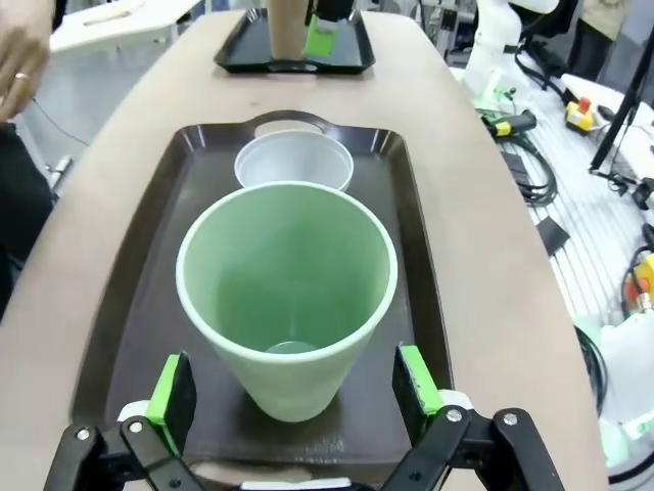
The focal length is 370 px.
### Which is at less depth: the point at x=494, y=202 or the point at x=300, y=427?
The point at x=300, y=427.

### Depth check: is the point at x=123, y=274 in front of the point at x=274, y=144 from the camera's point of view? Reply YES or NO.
YES.

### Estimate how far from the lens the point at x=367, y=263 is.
14.8 cm.

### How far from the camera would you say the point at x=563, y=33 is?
203.5 cm.

